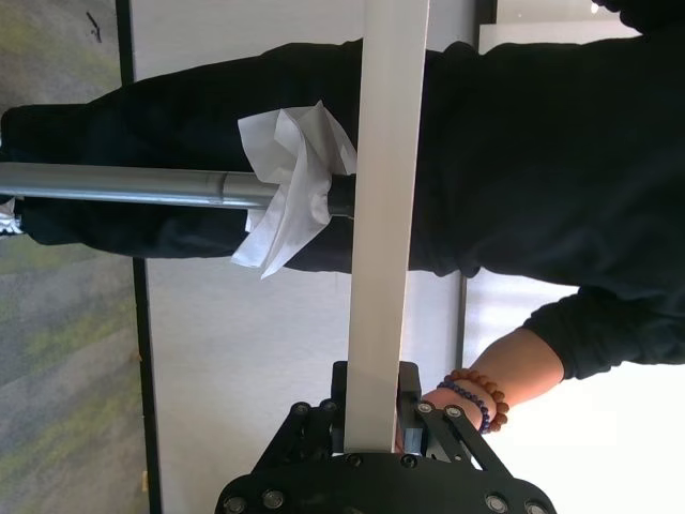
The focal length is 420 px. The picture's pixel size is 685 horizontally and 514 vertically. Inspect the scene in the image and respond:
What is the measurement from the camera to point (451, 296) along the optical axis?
3.909 ft

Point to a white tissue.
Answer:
(290, 182)

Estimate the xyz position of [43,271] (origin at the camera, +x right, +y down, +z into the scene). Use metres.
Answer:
(-0.680, 0.027, 0.950)

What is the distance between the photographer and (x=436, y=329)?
1.212 meters

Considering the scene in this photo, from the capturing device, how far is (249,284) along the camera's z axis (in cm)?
125.3

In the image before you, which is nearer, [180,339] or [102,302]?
[102,302]

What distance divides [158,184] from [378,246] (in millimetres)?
309

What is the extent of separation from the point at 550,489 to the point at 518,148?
115.2cm

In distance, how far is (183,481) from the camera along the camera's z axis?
1.388 meters

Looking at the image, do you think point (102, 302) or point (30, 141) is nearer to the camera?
point (30, 141)

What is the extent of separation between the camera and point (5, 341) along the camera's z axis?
2.824 feet

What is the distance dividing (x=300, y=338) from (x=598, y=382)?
84.0 cm

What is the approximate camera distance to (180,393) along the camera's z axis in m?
1.338

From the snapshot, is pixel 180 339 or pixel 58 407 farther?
pixel 180 339

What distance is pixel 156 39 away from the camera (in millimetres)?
1193

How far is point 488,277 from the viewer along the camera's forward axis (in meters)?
1.149

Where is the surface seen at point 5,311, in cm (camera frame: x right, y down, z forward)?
(-69.2, 10.6, 85.9)

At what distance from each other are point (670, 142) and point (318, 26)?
0.943 meters
